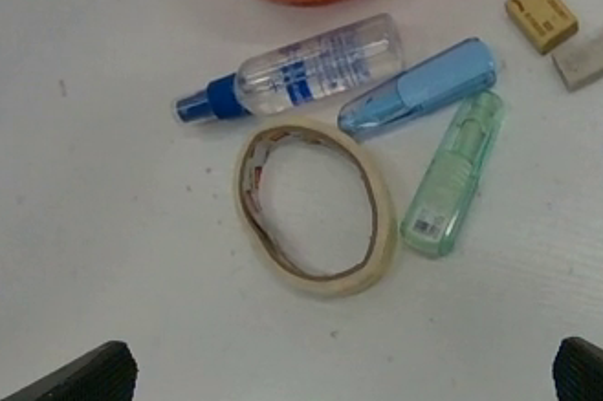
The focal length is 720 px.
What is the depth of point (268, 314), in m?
0.380
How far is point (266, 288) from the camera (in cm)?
38.3
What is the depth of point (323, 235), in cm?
37.9
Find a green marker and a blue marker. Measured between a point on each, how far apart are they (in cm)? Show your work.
Green marker: at (435, 218), depth ≈ 34.7 cm
Blue marker: at (464, 72), depth ≈ 35.9 cm
Offset in the image plane ≈ 7.5 cm
Depth offset = 35.9 - 34.7 = 1.2 cm
Straight-line distance = √(offset in the image plane² + depth offset²) = √(7.5² + 1.2²) = 7.6 cm
